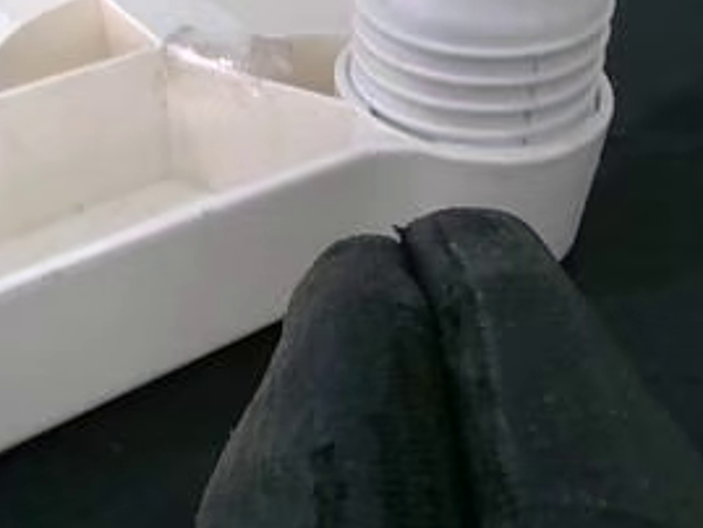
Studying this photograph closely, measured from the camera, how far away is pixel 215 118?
0.793 feet

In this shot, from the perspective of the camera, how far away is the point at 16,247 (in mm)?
242

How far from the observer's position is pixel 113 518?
0.20m

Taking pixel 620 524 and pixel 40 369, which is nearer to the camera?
pixel 620 524

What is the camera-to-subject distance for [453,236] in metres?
0.09

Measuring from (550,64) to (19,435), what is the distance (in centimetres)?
12.3

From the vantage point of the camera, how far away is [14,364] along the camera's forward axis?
0.19 m

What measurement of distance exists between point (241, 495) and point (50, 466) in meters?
0.15

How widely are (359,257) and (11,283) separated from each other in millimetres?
105

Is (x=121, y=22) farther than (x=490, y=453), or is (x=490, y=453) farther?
(x=121, y=22)

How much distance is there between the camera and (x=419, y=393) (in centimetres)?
7.2

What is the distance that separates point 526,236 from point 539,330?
0.64 inches

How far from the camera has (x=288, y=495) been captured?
6.6 cm

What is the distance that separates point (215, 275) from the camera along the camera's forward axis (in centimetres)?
20.4

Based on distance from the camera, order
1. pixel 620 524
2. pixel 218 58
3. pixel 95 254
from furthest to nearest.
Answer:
1. pixel 218 58
2. pixel 95 254
3. pixel 620 524

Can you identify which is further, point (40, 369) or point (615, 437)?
point (40, 369)

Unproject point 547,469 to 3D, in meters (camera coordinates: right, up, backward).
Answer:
(0.011, -0.012, -0.064)

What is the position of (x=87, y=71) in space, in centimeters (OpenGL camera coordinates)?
(-5.8, 4.2, -23.0)

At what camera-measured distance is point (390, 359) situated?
0.07 meters

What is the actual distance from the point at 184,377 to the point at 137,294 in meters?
0.03

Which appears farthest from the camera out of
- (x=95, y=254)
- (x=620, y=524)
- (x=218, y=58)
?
(x=218, y=58)

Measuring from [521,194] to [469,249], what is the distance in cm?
14.0

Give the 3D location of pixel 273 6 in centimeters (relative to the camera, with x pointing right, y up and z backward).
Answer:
(-2.3, 7.4, -29.9)
